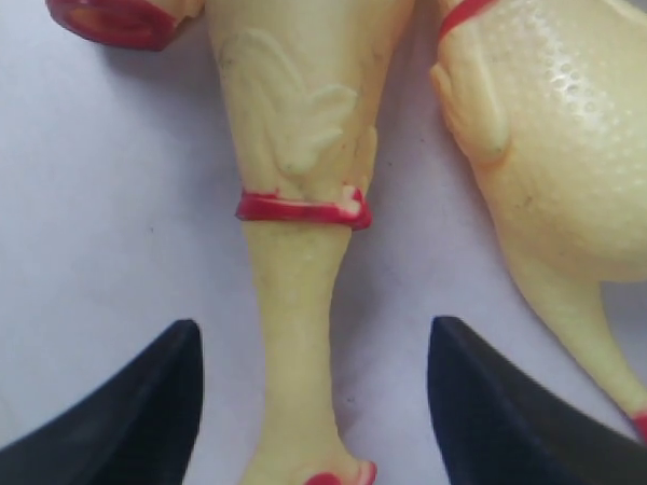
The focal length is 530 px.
**Question:** Could you estimate how far the surface at [617, 55] is from the camera?
Options: 17.8 cm | 11.5 cm
**Answer:** 17.8 cm

**Question:** In this picture, how far from the camera is the surface at [197, 127]?
Options: 15.5 cm | 24.8 cm
**Answer:** 24.8 cm

**Question:** Camera-to-surface at [369, 366] range?
Options: 184.3 cm | 24.2 cm | 93.7 cm | 47.6 cm
**Answer:** 24.2 cm

**Question:** how far between the surface at [617, 55] and the surface at [458, 420]
Options: 8.8 cm | 14.2 cm | 23.0 cm | 37.0 cm
**Answer:** 14.2 cm

**Question:** Need depth of the surface at [604, 177] from the camera.
Options: 17.2 cm | 31.7 cm
**Answer:** 17.2 cm

**Question:** Straight-line distance, the surface at [494, 344] to the surface at [369, 366]?
Options: 5.6 cm | 10.3 cm | 3.1 cm | 18.9 cm
**Answer:** 5.6 cm

